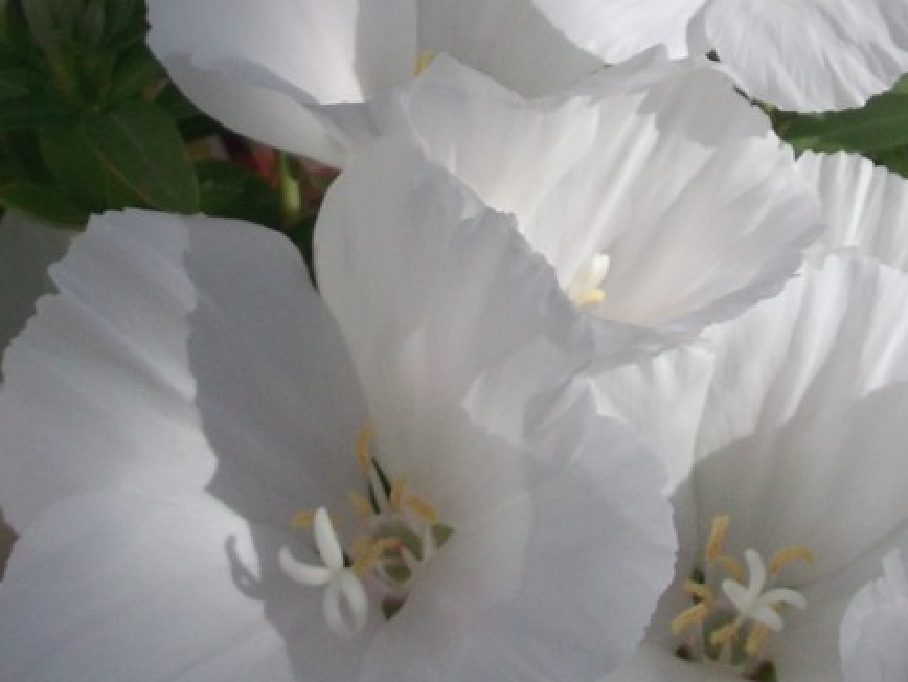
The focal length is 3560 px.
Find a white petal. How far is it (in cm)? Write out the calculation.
Pixel: (624, 189)
Edges: (388, 103), (806, 254)
Apparent size = √((806 - 388)² + (254 - 103)²) = 444 px
Actual size ≈ 3.8 cm
Depth = focal length · actual size / apparent size = 3560 · 3.8 / 444 = 30.5 cm
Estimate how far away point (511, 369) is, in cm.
28.9
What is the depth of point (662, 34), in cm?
30.4
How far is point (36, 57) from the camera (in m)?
0.341
